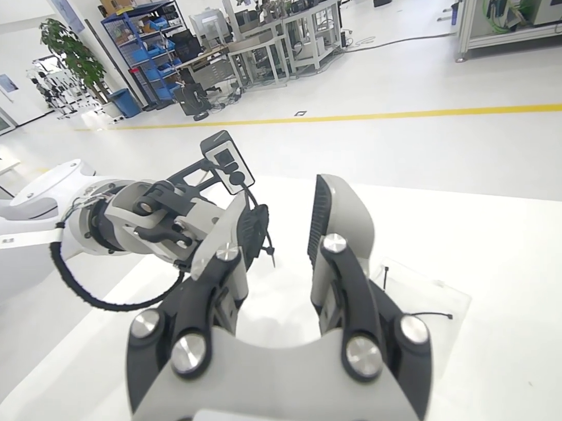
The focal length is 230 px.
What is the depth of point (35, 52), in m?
4.597
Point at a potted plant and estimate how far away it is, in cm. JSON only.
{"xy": [63, 42], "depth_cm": 394.0}
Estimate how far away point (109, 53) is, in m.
4.022
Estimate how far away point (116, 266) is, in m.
1.585
